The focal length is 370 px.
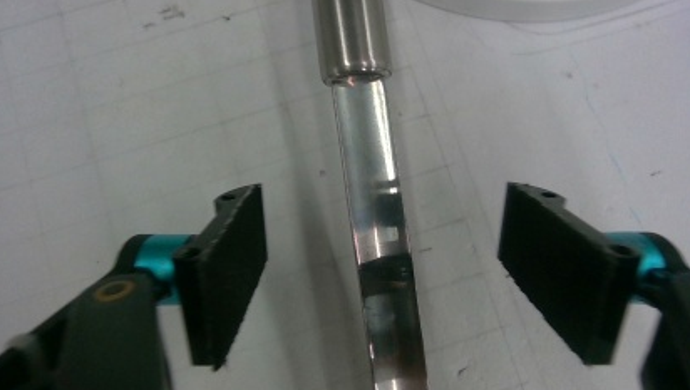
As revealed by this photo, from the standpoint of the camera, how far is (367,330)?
11.4cm

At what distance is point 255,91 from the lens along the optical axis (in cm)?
13.1

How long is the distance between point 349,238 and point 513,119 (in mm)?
73

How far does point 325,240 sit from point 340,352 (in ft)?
0.123

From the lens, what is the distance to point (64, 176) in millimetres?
127

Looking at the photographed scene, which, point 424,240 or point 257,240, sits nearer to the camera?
point 257,240

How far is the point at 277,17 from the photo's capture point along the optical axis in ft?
0.441

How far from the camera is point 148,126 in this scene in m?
0.129

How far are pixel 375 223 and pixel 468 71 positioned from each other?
67mm

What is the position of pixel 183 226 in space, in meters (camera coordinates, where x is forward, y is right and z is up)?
(0.126, -0.056, -0.011)

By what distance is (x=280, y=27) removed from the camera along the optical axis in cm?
13.4

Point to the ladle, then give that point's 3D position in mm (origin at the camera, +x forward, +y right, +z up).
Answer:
[375,245], at (114, 10, -16)

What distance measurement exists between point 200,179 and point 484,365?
11.6cm

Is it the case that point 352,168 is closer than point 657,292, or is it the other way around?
point 657,292

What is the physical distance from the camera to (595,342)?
0.217 feet

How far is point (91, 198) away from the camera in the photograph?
126 mm

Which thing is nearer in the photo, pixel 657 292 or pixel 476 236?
pixel 657 292

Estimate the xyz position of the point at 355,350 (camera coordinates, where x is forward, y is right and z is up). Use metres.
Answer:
(0.121, 0.004, -0.052)
